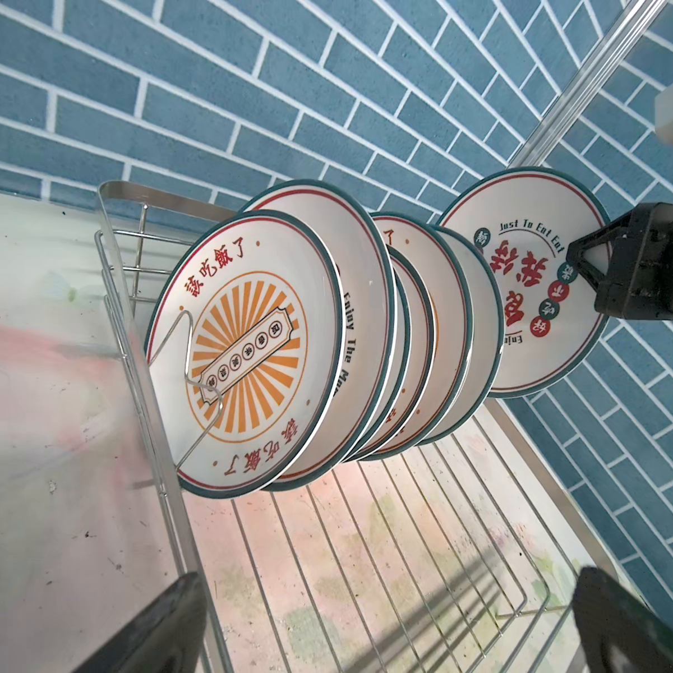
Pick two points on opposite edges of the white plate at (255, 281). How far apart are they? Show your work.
Real size ≈ 17.7 cm
Opposite edges: (223, 225), (276, 476)
Size in the image = √((276 − 223)² + (476 − 225)²) = 257 px
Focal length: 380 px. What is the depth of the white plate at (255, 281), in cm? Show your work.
Depth = focal length × real size ÷ size in the image = 380 × 17.7 ÷ 257 = 26.2 cm
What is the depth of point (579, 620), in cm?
8.6
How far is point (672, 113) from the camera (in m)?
0.227
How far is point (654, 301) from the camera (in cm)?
22.4
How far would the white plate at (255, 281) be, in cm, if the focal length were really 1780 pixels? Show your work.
Depth = focal length × real size ÷ size in the image = 1780 × 17.7 ÷ 257 = 122.6 cm
